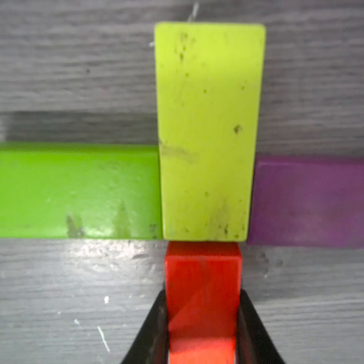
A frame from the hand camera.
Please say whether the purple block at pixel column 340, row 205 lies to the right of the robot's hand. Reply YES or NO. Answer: YES
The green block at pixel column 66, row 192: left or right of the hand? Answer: left
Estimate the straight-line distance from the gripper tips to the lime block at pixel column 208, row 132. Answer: roughly 74mm
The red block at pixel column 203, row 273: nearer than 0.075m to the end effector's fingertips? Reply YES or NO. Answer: YES
